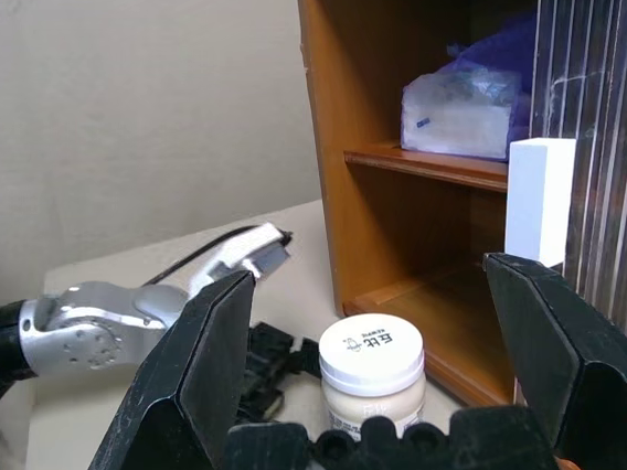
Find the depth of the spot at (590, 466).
Around 69mm.
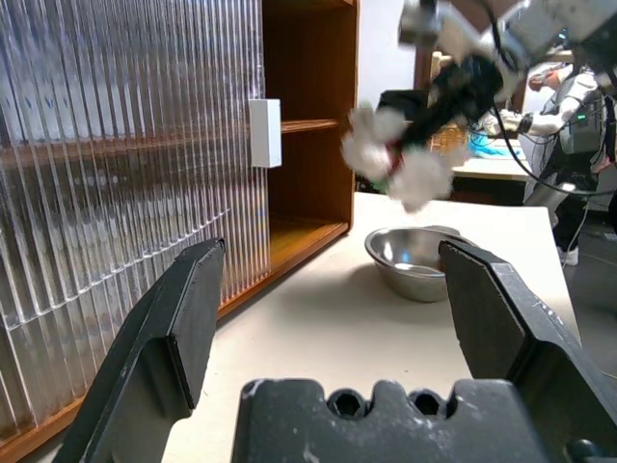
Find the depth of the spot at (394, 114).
Around 375mm.
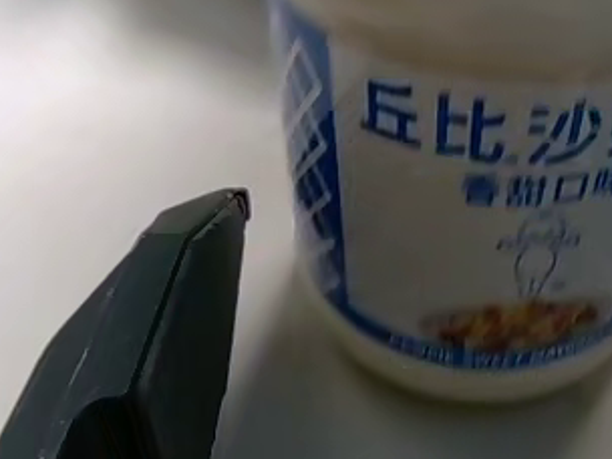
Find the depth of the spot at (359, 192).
Around 89mm.
